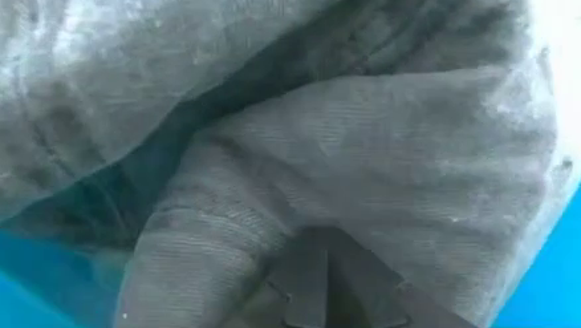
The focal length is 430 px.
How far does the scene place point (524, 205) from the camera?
9.2 cm

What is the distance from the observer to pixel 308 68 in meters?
0.094

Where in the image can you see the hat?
(259,104)

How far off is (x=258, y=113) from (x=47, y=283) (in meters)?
0.092

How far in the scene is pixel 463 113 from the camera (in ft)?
0.281

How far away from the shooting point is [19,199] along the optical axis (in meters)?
0.083

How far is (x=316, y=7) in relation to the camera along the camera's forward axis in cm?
7.7

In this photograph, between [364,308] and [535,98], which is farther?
[535,98]

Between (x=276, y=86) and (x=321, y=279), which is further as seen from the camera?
(x=276, y=86)

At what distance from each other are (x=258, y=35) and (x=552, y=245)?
0.489 ft

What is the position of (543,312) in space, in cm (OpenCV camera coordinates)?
(9.1, 5.4, 15.4)

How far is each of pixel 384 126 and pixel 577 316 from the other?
12.6 centimetres

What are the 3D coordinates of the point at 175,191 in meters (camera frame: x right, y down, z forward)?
(-0.026, 0.006, 0.098)

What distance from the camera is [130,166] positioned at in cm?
10.9

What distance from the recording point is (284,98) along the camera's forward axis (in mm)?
93

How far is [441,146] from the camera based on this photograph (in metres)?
0.088

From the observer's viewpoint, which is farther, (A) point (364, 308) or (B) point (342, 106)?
(B) point (342, 106)
